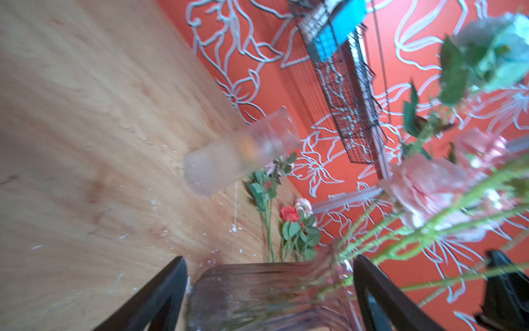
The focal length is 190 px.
Break down the path from the hand to the vase at <266, 295> into its three gripper-frame parts. Answer in inches. Tell me briefly. -> You'd move 0.1in to the left, 5.5in down and 2.5in forward.
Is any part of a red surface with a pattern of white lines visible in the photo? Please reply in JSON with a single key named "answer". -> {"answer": "yes"}
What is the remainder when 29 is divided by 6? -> Five
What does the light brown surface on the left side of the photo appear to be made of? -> It appears to be made of wood or a wood-look material.
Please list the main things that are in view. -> Flowers, clear containers, a dark wire basket, a table surface, a patterned red cloth or mat, gripper fingers
